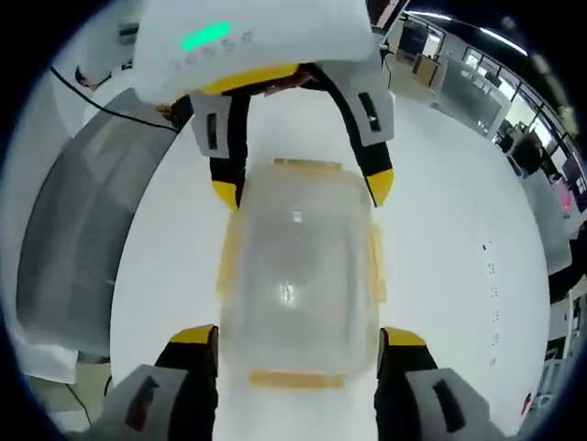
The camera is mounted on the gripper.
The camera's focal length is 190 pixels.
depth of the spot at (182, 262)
~202 millimetres
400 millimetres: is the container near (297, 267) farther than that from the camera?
no
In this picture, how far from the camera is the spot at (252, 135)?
~295 millimetres
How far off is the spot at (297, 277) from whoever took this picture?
~180 millimetres
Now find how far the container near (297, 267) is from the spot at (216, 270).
~91 millimetres
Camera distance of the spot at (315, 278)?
~180 millimetres
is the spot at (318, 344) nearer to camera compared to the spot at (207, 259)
yes
